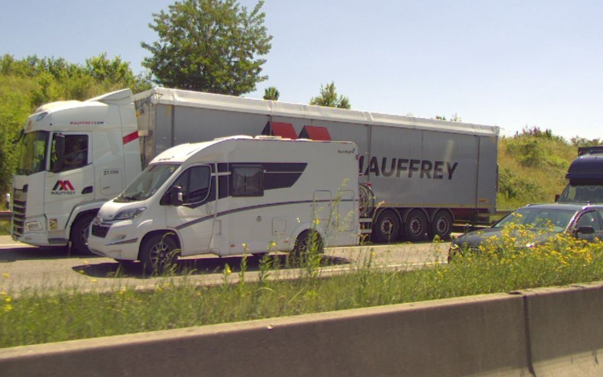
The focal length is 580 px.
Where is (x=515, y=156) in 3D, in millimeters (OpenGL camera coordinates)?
(18007, 2602, -52109)

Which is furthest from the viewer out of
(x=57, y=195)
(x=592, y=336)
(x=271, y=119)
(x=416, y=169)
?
(x=416, y=169)

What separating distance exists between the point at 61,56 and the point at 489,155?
27400mm

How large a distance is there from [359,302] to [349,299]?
318mm

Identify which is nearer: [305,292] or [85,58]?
[305,292]

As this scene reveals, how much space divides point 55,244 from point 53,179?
2196mm

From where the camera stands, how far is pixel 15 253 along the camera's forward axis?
12.1 meters

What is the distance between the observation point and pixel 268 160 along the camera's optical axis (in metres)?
12.1

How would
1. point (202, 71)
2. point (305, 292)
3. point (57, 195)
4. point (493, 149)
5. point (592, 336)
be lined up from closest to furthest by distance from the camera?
point (305, 292)
point (592, 336)
point (57, 195)
point (493, 149)
point (202, 71)

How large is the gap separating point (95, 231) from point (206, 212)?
2.31 meters

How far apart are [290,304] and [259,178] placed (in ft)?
26.7

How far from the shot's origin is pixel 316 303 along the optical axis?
3545 millimetres

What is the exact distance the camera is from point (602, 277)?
189 inches

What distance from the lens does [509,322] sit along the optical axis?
4.02 m

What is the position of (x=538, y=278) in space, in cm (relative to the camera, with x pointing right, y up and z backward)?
(168, -62, -439)

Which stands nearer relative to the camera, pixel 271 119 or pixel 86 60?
pixel 271 119

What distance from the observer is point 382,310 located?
11.1 ft

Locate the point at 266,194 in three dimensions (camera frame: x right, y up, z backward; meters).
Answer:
(-0.74, -0.13, -12.05)

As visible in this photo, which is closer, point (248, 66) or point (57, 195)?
point (57, 195)

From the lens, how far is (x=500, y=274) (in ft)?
14.3

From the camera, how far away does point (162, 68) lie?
111 ft

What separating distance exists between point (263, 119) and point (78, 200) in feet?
18.2

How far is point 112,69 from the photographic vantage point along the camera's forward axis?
37547mm
